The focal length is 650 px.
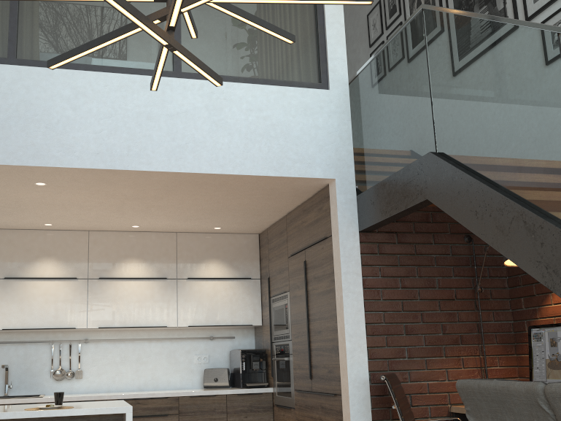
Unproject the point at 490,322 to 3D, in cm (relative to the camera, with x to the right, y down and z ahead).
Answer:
(157, 84, 492)

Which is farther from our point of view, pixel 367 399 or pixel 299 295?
pixel 299 295

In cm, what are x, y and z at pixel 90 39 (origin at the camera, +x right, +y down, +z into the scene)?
(-135, -121, 453)

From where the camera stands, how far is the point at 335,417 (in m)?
4.67

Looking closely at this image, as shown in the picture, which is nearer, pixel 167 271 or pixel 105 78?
pixel 105 78

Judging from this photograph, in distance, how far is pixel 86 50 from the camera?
2.04m

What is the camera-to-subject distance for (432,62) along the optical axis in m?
3.94

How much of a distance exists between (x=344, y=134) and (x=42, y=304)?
323cm

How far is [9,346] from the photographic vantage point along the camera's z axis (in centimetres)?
604

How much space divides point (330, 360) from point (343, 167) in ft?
4.71

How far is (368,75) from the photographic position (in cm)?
480

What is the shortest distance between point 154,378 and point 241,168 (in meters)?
2.84

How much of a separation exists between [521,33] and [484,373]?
8.63 ft

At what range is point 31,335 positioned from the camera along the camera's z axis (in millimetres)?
6125

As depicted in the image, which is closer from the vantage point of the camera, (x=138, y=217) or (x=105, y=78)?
(x=105, y=78)

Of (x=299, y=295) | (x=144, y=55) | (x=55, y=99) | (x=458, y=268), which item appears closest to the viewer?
(x=55, y=99)

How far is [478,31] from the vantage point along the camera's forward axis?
351 cm

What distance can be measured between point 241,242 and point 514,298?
2.76 metres

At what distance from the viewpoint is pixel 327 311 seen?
4.87 m

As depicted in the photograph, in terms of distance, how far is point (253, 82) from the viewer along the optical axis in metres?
4.81

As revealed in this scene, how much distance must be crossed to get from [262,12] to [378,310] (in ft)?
7.89

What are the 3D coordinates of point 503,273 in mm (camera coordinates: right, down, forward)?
(1705, 482, 5050)

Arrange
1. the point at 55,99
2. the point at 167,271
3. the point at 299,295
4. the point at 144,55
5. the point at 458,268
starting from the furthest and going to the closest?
1. the point at 167,271
2. the point at 299,295
3. the point at 458,268
4. the point at 144,55
5. the point at 55,99
